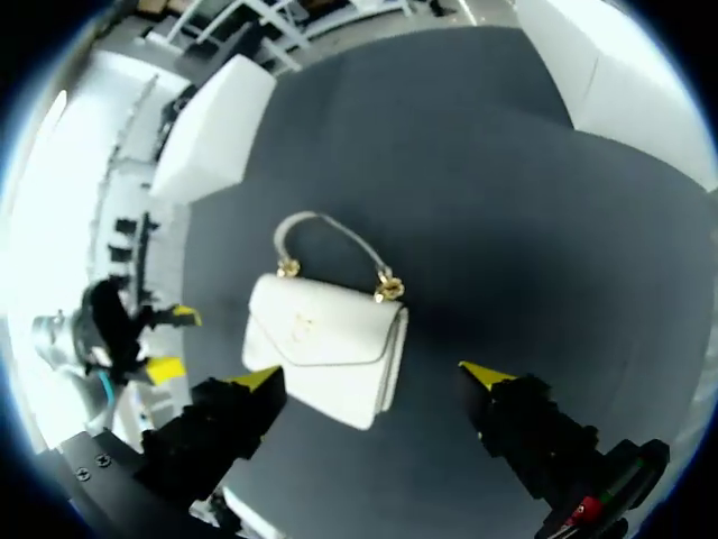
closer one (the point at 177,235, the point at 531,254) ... the point at 531,254
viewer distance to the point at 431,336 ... 243mm
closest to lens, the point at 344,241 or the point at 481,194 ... the point at 481,194
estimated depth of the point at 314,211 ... 320mm
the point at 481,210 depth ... 227mm
